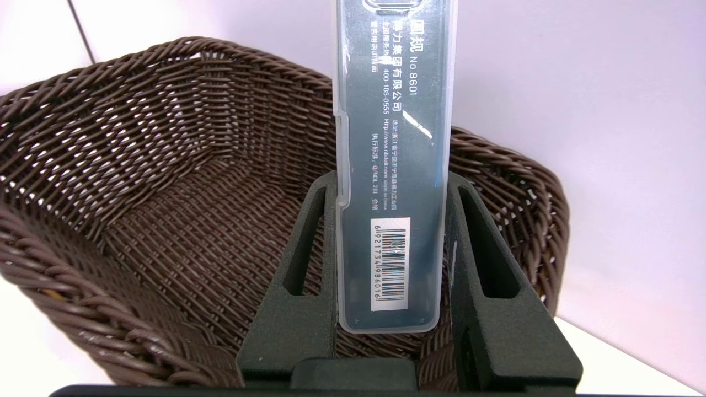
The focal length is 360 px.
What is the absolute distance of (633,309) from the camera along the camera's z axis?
23.0 centimetres

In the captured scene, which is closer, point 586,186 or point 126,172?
point 586,186

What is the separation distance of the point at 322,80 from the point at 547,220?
16.7 cm

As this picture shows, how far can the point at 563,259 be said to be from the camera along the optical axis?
6.20 inches

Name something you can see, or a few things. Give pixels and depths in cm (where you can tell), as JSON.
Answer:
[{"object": "clear plastic case", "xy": [393, 181]}, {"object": "dark brown basket", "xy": [166, 221], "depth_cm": 26.7}]

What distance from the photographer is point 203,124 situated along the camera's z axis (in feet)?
1.00

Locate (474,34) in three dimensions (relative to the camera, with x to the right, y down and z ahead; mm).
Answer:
(65, -91, 195)

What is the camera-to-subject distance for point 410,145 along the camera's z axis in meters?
0.14

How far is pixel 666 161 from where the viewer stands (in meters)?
0.18

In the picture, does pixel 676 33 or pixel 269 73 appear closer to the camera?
pixel 676 33

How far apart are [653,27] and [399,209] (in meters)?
0.14

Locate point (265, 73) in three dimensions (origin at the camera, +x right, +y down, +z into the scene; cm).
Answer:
(-6.8, -9.6, 26.9)

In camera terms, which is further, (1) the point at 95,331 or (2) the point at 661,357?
(2) the point at 661,357

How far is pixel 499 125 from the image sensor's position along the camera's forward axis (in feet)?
0.70

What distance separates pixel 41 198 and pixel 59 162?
0.03 metres

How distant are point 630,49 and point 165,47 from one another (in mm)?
294

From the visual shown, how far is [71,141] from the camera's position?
23.0cm

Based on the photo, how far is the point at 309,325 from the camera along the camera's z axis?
0.09m
